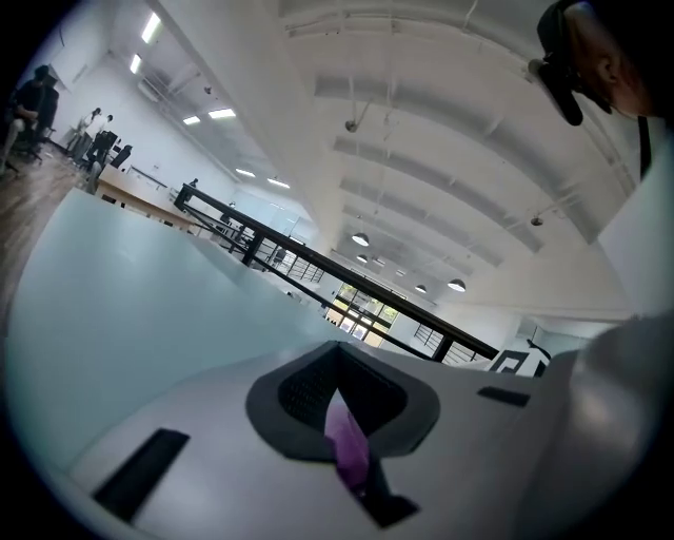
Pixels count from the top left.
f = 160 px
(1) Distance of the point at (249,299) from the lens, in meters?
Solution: about 0.475 m
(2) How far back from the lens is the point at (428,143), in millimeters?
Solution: about 2346 mm
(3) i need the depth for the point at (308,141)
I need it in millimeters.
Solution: about 2837 mm
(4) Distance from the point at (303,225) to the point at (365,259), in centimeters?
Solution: about 297.7 cm
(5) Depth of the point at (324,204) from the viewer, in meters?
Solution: about 4.896 m
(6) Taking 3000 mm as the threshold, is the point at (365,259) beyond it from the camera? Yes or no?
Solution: yes
